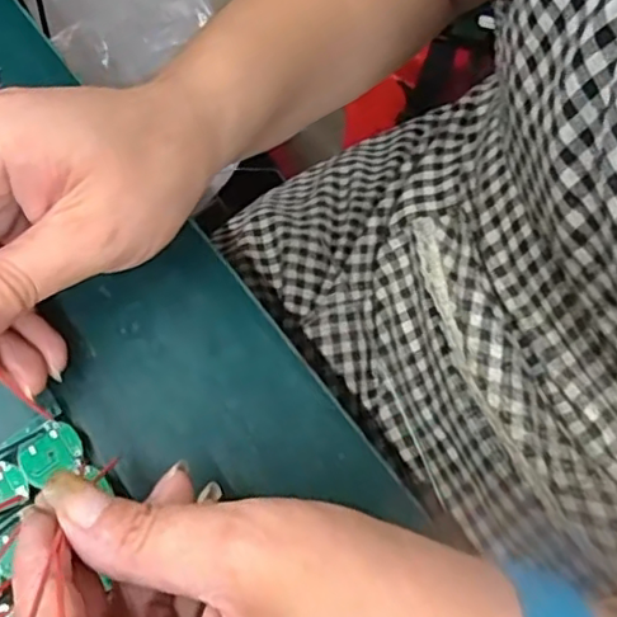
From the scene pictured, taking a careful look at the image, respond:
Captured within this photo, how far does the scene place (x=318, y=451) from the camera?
0.270 meters

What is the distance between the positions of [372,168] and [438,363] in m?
0.147

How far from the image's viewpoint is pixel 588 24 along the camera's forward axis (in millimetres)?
214

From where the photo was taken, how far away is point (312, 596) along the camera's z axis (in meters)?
0.168

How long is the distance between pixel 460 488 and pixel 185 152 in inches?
8.59

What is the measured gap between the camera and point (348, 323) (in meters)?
0.389

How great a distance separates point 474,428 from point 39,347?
7.86 inches

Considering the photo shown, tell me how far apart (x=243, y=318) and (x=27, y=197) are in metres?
0.102

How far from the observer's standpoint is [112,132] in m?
0.208

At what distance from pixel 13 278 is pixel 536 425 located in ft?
0.736

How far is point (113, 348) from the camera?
269 mm

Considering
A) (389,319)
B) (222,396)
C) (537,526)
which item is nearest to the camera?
(222,396)

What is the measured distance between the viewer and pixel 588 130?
227mm

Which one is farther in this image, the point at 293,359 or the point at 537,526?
the point at 537,526

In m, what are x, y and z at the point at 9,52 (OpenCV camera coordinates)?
(-0.135, -0.115, 0.295)

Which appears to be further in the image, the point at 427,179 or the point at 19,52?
the point at 427,179

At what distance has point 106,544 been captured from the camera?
0.616 ft

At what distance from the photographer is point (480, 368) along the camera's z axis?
1.138 ft

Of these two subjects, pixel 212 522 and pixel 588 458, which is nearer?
pixel 212 522

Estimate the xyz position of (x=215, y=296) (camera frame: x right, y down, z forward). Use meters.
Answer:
(-0.037, -0.005, 0.280)

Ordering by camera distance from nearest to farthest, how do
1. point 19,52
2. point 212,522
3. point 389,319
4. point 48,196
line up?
1. point 212,522
2. point 48,196
3. point 19,52
4. point 389,319

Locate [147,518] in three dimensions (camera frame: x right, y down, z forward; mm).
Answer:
(-43, 53, 190)

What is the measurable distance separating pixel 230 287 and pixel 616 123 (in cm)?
14.1
